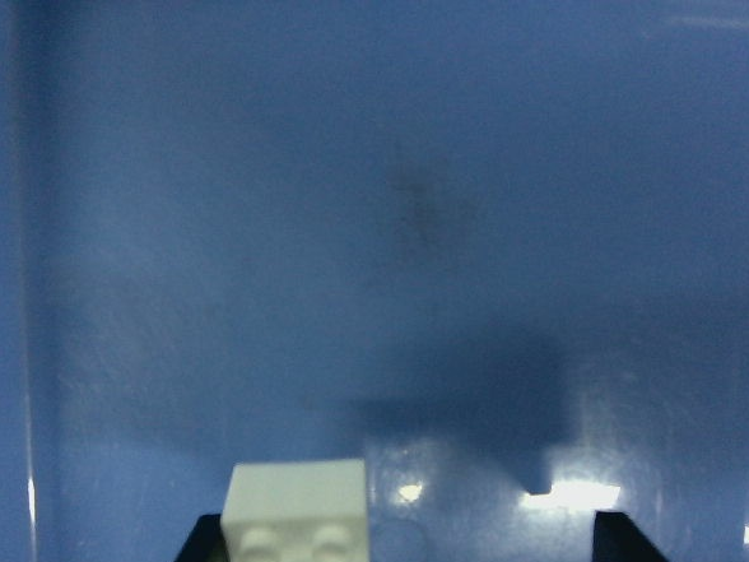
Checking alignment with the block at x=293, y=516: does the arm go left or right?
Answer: Easy: left.
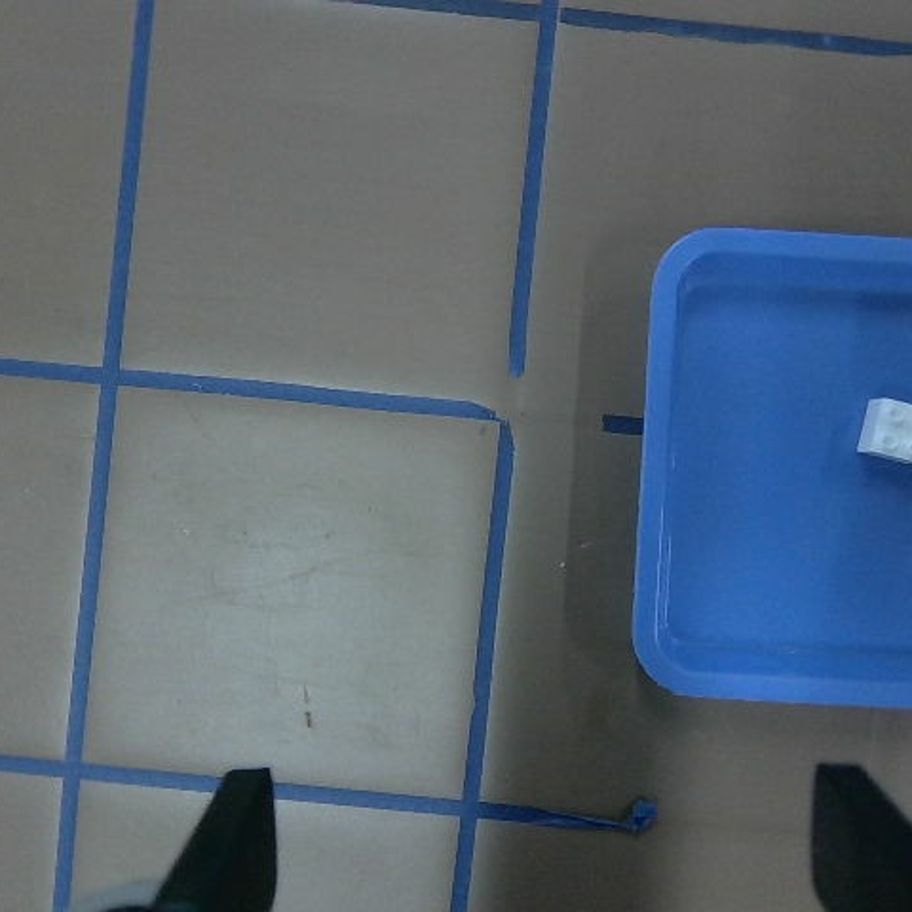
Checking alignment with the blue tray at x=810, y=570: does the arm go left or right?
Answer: Easy: right.
